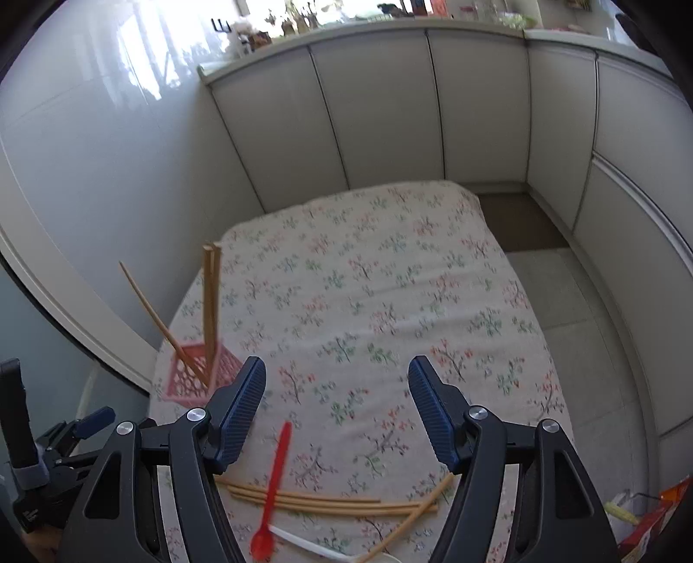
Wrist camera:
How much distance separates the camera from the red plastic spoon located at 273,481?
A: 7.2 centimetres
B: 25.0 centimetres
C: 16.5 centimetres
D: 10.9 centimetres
B
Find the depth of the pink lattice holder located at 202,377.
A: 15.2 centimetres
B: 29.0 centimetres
B
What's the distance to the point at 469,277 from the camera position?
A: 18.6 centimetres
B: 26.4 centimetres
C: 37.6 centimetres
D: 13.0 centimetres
C
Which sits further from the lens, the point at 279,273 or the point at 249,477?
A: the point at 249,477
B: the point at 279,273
B
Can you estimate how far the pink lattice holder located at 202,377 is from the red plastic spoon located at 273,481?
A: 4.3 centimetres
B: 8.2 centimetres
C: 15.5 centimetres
C
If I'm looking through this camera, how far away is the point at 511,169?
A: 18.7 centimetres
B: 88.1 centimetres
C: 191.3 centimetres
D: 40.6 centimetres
B
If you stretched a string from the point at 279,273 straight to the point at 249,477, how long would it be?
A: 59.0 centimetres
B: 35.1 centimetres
B
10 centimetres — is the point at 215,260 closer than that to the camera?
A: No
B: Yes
A
